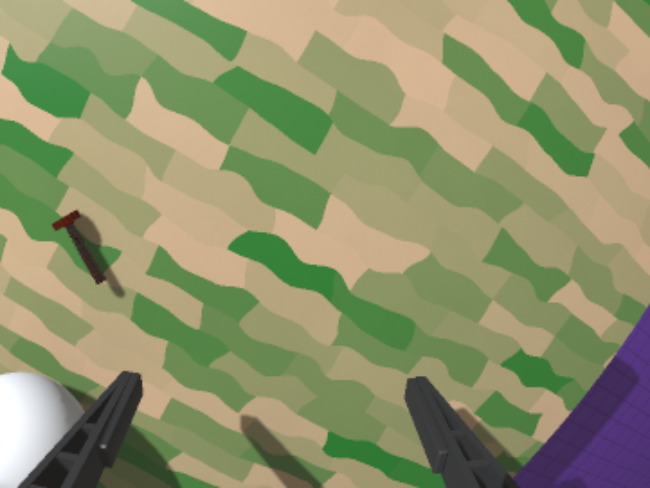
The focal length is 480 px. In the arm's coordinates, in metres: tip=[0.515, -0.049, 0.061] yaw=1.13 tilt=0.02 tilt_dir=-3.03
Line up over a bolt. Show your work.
Bolt: pixel (81, 245)
Where the gripper would land: (275, 331)
Offset right in the image: about -0.060 m
Offset up in the image: about 0.029 m
Image right, in the arm's axes = (cos(yaw), sin(yaw)) = (cos(1.13), sin(1.13)) = (0.427, 0.904)
Image up, in the arm's axes = (-sin(yaw), cos(yaw)) = (-0.904, 0.427)
Move = offset right * image right + offset up * image up = -0.060 * (0.427, 0.904) + 0.029 * (-0.904, 0.427) = (-0.052, -0.042) m
New position = tip + move = (0.515, -0.049) + (-0.052, -0.042) = (0.463, -0.091) m
Length of the move = sqrt((-0.052)^2 + (-0.042)^2) = 0.067 m
Lined up before the move (within 0.02 m)? 0.067 >= 0.02, so no
